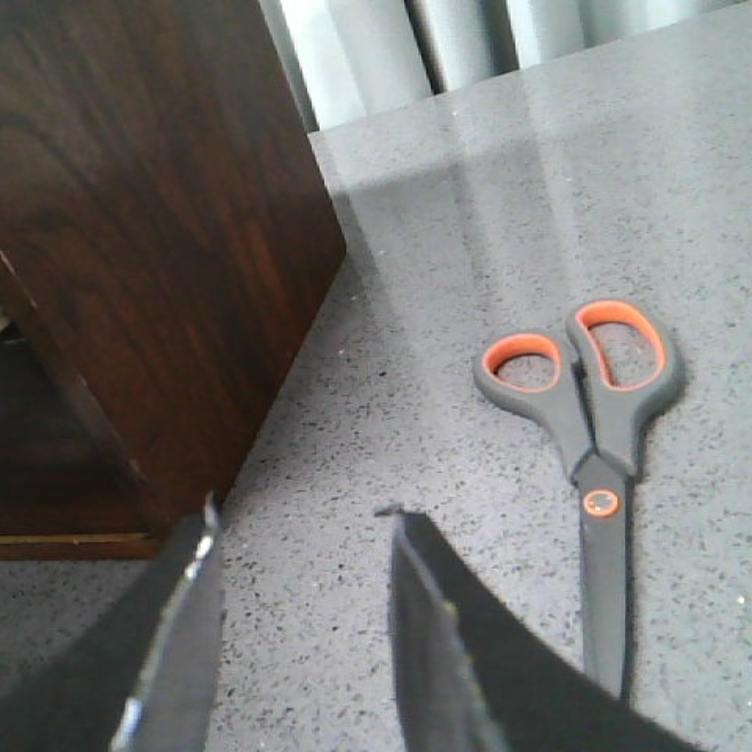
(1) distance camera the scissors at 597,430
Reply in plain English.
Solution: I'd estimate 0.277 metres.
(2) Is the scissors at 597,430 sitting left or right of the fingertips? Reply in plain English.
Solution: Right!
